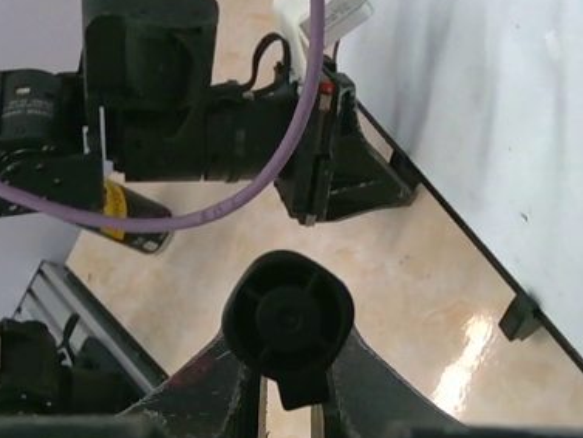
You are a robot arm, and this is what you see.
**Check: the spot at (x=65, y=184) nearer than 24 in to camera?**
yes

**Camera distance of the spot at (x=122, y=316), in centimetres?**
66.8 cm

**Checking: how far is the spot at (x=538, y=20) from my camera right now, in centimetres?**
30.1 cm

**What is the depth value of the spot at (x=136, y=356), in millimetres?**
628 mm

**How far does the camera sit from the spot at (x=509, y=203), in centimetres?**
32.7 cm

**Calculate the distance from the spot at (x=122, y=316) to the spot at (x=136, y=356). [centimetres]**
5.8 cm

